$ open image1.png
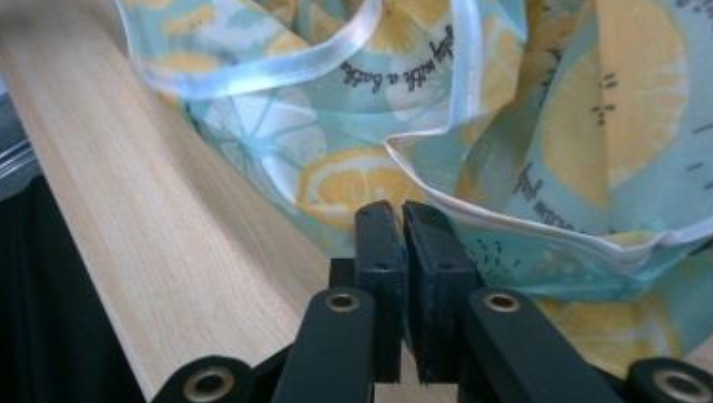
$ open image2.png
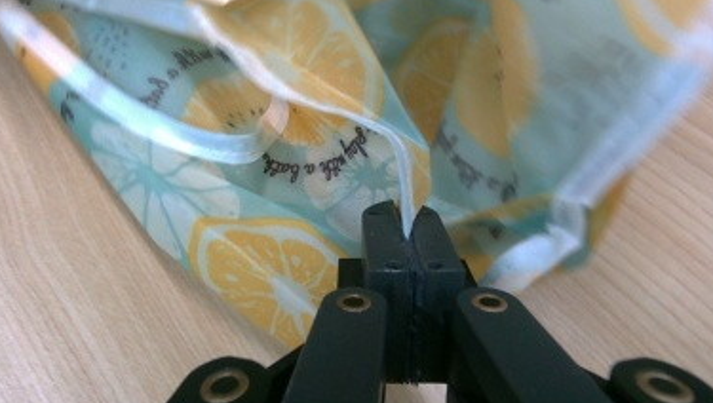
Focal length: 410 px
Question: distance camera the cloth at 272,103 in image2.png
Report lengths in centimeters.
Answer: 11.3 cm.

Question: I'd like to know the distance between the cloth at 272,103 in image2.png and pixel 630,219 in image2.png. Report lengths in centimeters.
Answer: 11.5 cm.

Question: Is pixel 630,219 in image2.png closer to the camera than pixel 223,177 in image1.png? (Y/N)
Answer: Y.

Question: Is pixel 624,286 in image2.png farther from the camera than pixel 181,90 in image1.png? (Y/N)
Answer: N.

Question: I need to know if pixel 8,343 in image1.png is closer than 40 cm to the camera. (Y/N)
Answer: Y.

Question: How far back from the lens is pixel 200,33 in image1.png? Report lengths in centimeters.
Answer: 15.7 cm.

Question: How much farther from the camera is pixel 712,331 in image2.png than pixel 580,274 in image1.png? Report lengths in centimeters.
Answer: 3.0 cm.

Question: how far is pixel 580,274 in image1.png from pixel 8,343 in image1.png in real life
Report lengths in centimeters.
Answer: 30.0 cm.

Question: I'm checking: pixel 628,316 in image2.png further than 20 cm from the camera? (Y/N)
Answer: N.

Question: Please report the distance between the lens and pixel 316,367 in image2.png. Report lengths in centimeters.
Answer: 5.5 cm.

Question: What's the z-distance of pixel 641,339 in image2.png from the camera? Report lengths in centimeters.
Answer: 11.4 cm.

